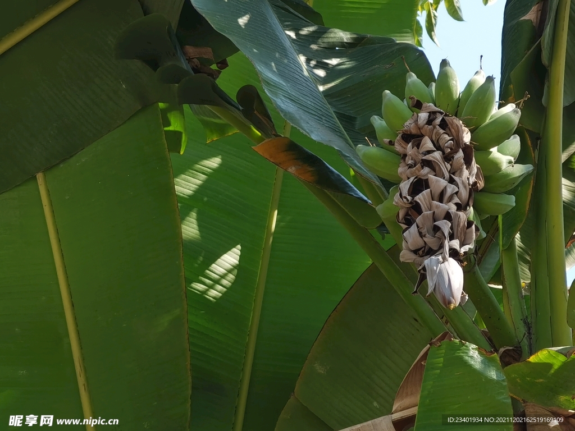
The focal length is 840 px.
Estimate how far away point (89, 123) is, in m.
1.500
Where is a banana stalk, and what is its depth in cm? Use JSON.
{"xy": [514, 293], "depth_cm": 142.0}
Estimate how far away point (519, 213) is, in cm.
137.5
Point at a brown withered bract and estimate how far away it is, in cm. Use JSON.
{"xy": [436, 199], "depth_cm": 107.6}
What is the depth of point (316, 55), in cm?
151.2
